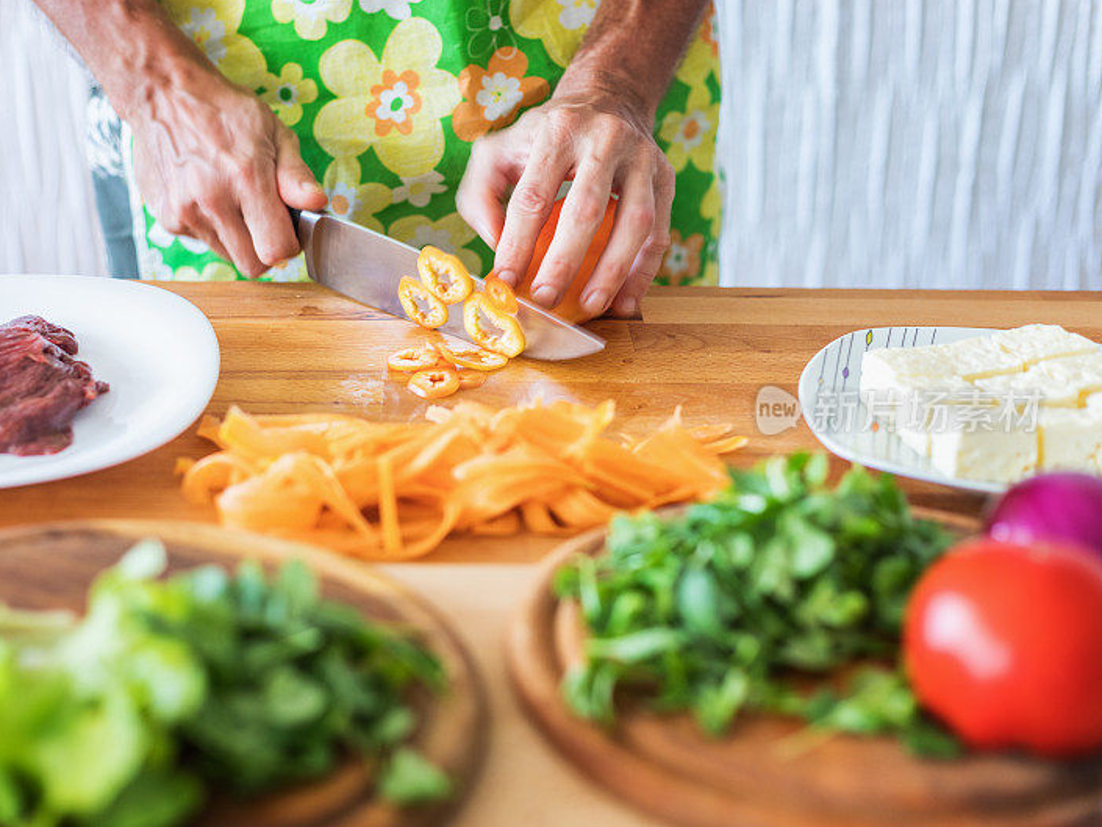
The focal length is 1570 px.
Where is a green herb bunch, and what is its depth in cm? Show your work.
Location: (758, 604)
Opposite edges: (586, 622), (943, 551)
Apparent size = sqrt((943 - 586)^2 + (622 - 551)^2) = 364 px
True size ≈ 15.3 cm
Distance from the camera = focal length * true size / apparent size = 1570 * 15.3 / 364 = 66.0 cm
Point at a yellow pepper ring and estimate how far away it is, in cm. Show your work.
Location: (471, 358)
Opposite edges: (433, 347), (505, 365)
Apparent size = sqrt((505 - 433)^2 + (365 - 347)^2) = 74 px
True size ≈ 4.6 cm
Distance from the camera = focal length * true size / apparent size = 1570 * 4.6 / 74 = 97.6 cm
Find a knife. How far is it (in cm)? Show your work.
Location: (391, 263)
Opposite edges: (294, 225), (597, 350)
Apparent size = sqrt((597 - 294)^2 + (350 - 225)^2) = 328 px
True size ≈ 22.0 cm
Distance from the camera = focal length * true size / apparent size = 1570 * 22.0 / 328 = 105.3 cm
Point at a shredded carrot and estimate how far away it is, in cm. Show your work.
Location: (446, 472)
Opposite edges: (183, 482), (741, 444)
Apparent size = sqrt((741 - 183)^2 + (482 - 444)^2) = 559 px
True size ≈ 28.9 cm
Distance from the camera = focal length * true size / apparent size = 1570 * 28.9 / 559 = 81.2 cm
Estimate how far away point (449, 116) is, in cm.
115.5
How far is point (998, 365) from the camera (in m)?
0.882
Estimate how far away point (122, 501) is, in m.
0.834
